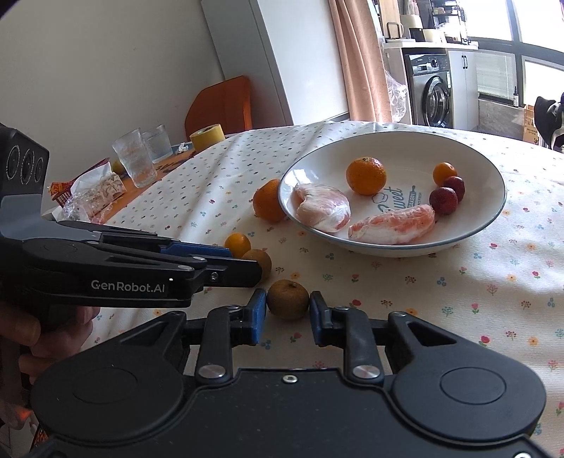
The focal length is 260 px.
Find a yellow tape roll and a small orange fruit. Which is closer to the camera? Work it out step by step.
Yellow tape roll: pixel (206, 137), depth ≈ 55.7 cm
Small orange fruit: pixel (365, 172), depth ≈ 23.5 cm
Compare the depths: 23.5 < 55.7
Closer to the camera: small orange fruit
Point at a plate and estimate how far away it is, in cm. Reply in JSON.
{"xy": [410, 156], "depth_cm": 26.7}
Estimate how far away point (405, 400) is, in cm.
4.4
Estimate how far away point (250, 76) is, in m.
1.046
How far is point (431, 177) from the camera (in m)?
0.243
